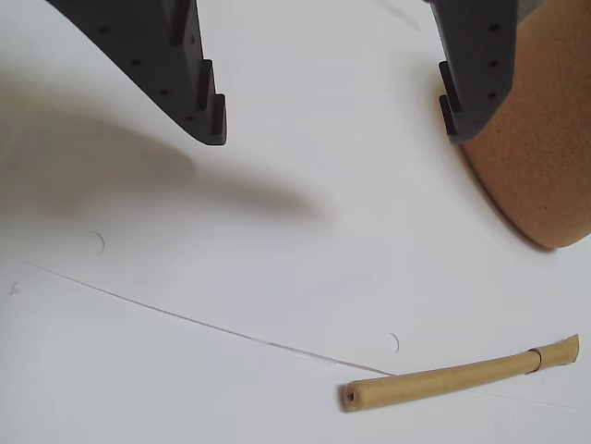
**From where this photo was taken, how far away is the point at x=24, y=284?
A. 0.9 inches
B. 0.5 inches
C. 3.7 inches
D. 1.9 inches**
C.

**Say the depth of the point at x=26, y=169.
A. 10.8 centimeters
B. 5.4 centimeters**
A.

